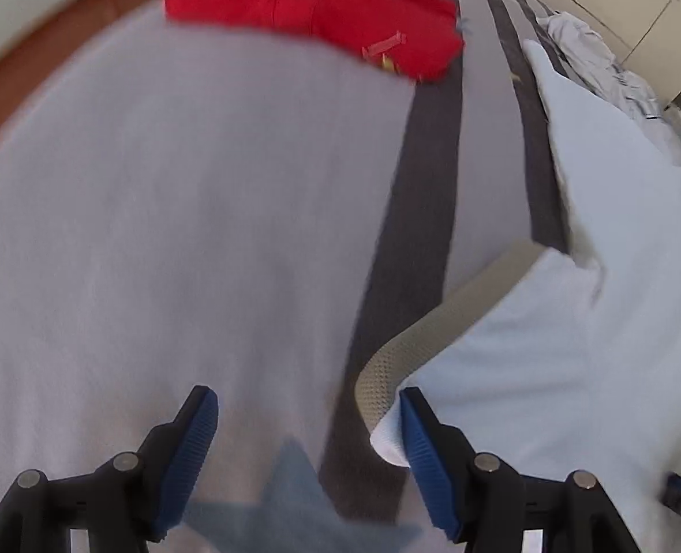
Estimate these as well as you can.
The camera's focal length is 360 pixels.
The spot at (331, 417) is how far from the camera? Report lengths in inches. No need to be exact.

about 6 inches

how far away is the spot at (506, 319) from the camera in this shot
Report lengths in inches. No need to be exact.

about 6 inches

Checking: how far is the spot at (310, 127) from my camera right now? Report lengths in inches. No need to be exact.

about 7 inches

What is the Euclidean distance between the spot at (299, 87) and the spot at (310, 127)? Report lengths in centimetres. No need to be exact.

about 4 centimetres

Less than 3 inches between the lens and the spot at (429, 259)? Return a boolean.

false

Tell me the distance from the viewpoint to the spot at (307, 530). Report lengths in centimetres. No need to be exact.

about 12 centimetres

